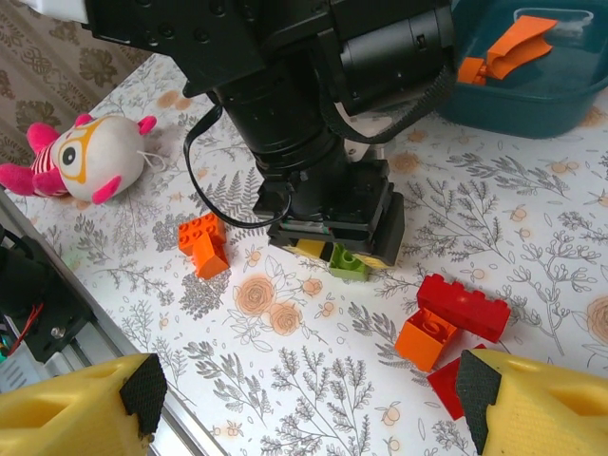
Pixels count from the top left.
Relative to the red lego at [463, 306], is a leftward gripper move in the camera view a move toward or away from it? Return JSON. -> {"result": "away from"}
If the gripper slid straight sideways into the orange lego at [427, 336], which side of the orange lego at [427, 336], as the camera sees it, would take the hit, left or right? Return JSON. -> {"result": "left"}
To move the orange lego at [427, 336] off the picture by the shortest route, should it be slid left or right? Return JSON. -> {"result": "right"}
